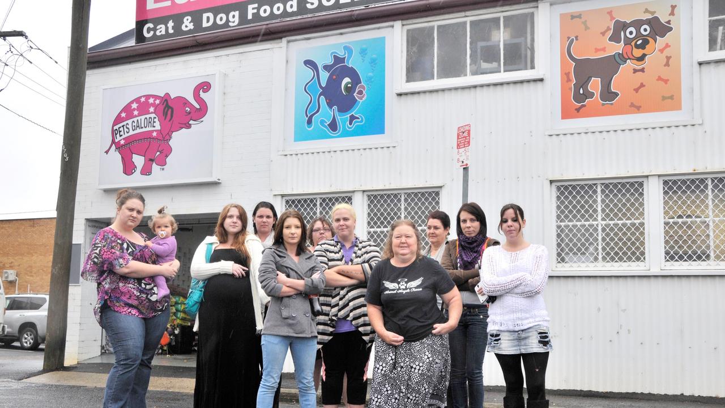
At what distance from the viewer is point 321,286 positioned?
595 cm

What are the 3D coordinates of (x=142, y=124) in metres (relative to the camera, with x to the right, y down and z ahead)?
(-3.82, -1.38, 12.91)

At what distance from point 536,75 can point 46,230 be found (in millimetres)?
30304

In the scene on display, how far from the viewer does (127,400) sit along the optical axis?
6078mm

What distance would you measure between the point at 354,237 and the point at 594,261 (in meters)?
4.62

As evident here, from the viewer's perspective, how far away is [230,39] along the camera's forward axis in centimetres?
1238

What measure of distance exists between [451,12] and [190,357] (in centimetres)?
799

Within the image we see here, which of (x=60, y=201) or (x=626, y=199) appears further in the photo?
(x=60, y=201)

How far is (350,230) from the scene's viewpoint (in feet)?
20.8

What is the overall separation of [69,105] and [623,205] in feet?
27.7

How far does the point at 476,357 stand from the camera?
6.52m

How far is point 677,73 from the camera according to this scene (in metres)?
9.64

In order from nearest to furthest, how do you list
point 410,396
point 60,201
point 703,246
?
point 410,396, point 703,246, point 60,201

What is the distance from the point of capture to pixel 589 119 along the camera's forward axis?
10.0 m

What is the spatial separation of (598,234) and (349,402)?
517 centimetres

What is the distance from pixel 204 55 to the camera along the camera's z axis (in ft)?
41.6

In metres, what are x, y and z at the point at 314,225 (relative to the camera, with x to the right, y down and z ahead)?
(-0.49, 0.22, 7.63)

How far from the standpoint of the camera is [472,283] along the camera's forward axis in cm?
658

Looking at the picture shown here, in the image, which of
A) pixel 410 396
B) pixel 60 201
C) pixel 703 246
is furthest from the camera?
pixel 60 201

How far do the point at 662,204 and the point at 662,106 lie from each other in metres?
1.27

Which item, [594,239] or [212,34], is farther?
[212,34]

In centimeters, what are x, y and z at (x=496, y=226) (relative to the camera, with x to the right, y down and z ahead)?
(190, 33, 1057)
